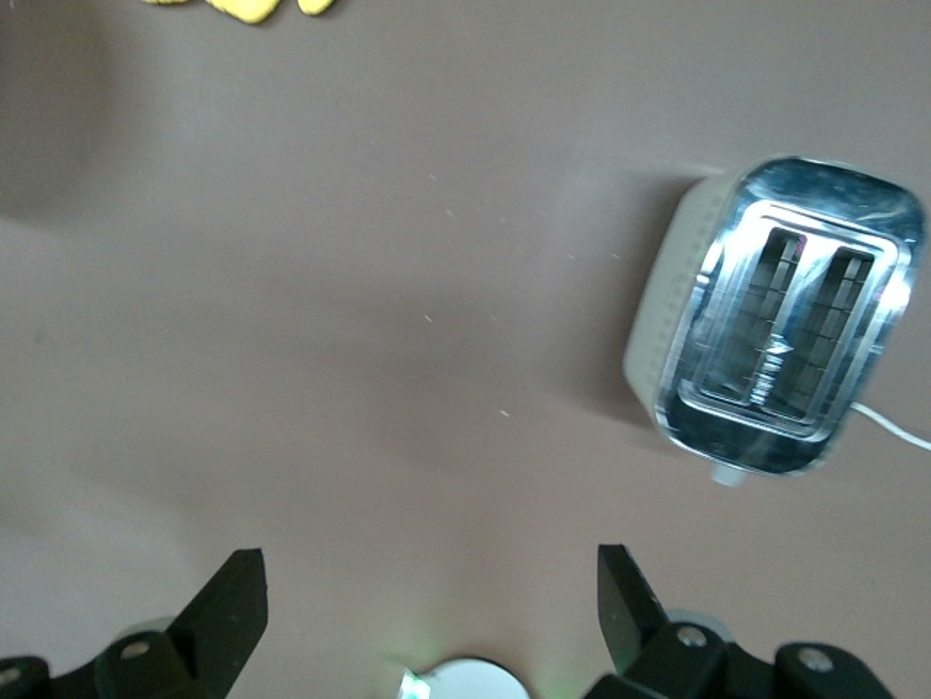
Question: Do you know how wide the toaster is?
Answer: 20.2 cm

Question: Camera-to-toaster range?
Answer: 44.1 cm

